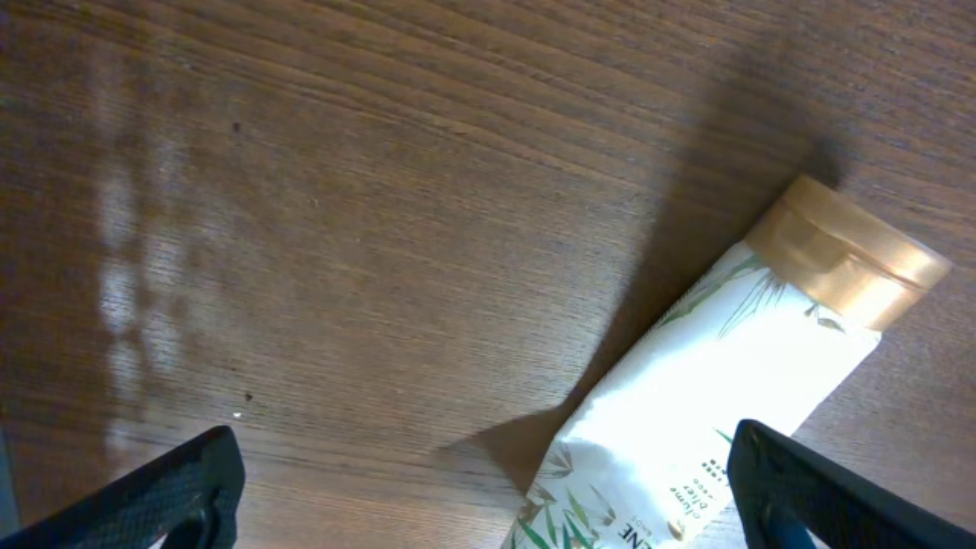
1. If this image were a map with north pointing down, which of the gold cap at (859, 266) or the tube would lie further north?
The tube
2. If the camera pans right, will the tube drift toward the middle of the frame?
Yes
